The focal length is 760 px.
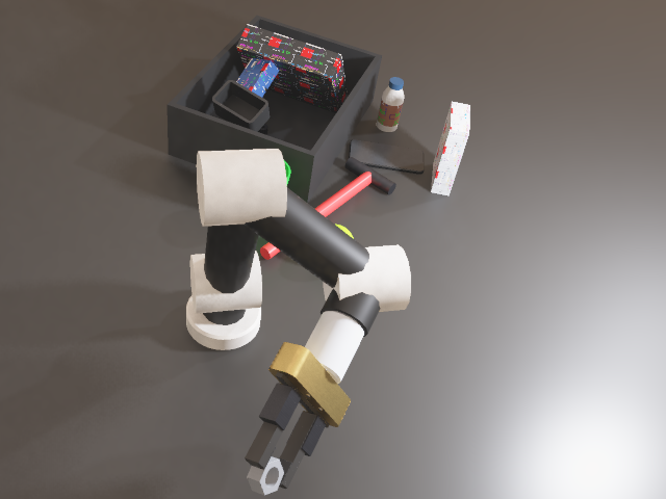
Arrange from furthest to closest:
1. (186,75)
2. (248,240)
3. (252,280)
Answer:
(186,75)
(252,280)
(248,240)

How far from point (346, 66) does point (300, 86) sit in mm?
138

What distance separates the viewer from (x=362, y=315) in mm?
980

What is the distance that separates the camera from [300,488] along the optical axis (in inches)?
41.40

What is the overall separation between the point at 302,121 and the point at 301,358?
84.0 centimetres

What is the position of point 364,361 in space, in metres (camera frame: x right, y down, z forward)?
(0.051, 0.180, 1.219)

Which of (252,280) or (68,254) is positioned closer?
(252,280)

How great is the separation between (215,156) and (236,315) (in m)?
0.35

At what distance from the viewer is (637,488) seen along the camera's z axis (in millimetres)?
1124

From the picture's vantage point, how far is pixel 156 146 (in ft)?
4.99

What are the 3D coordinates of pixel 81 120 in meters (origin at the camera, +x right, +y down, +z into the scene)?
(-0.513, -0.264, 1.546)

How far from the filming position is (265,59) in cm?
154.9

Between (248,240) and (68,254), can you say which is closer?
(248,240)

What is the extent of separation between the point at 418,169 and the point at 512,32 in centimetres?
71.5

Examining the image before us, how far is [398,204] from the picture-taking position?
4.914 ft

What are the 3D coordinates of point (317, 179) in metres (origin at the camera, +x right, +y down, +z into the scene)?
(-0.029, -0.137, 1.473)

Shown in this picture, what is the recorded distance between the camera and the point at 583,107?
1.84 meters

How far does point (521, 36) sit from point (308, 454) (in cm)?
148.0

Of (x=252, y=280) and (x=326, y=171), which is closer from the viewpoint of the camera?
(x=252, y=280)

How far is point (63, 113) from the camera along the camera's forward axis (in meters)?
1.55

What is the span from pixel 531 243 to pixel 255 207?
0.74 metres

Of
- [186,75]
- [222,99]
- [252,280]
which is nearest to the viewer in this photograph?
[252,280]

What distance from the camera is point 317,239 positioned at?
0.96m
